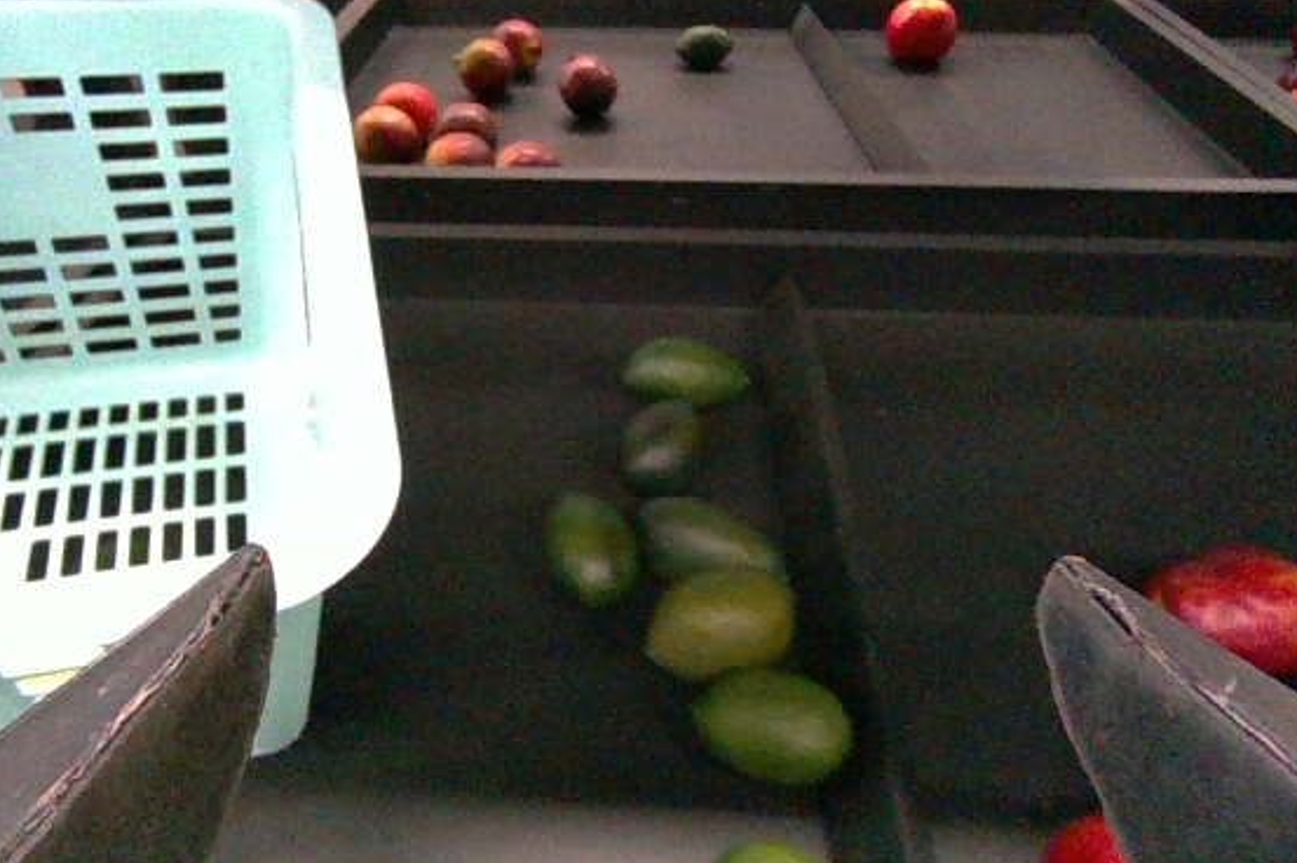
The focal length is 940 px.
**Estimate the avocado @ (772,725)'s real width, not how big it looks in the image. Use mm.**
55

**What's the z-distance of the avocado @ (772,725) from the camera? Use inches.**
18

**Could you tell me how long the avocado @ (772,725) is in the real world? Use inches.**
3

